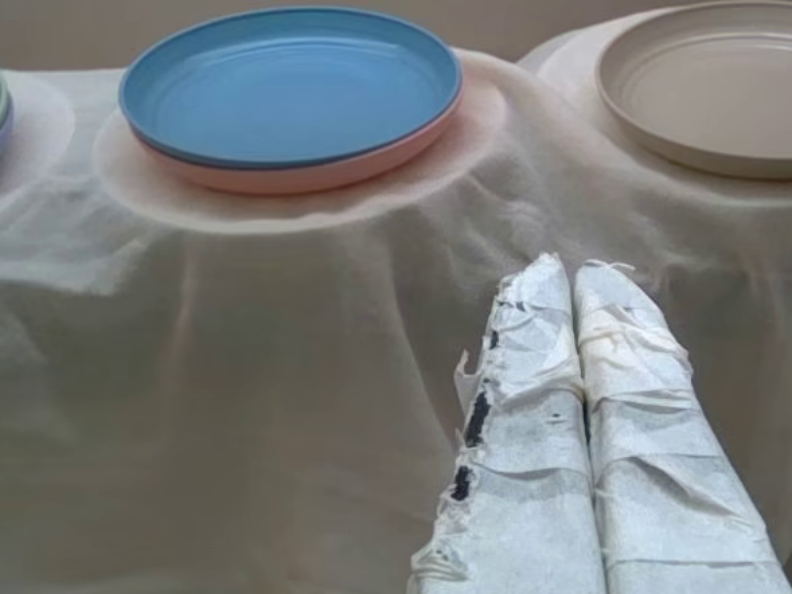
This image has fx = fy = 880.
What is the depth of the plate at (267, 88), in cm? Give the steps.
True size ~ 19.1 cm
Endpoints: (119, 96), (461, 79)
Size in the image = sqrt((461 - 119)**2 + (96 - 79)**2) = 342 px
Distance = focal length * true size / size in the image = 880 * 19.1 / 342 = 49.1 cm
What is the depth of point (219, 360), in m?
0.429
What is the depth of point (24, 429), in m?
0.414
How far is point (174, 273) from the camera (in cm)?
42.7
